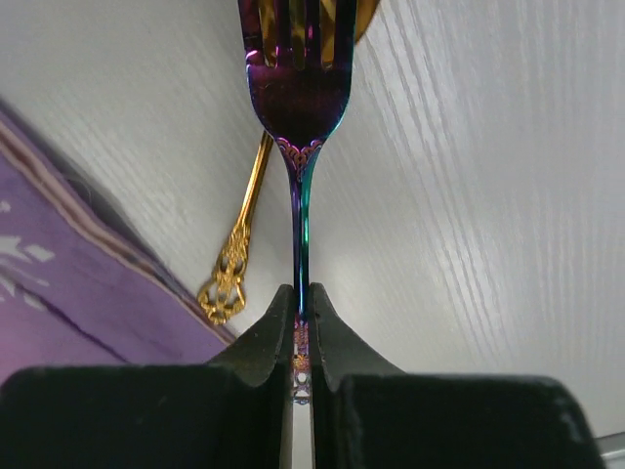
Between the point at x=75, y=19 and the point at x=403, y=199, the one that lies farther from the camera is the point at x=403, y=199.
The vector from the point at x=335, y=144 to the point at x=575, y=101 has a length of 0.082 meters.
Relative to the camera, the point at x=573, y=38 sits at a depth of 0.115 meters.
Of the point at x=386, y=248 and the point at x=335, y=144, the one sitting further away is the point at x=386, y=248.
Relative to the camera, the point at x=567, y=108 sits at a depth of 0.128 meters.
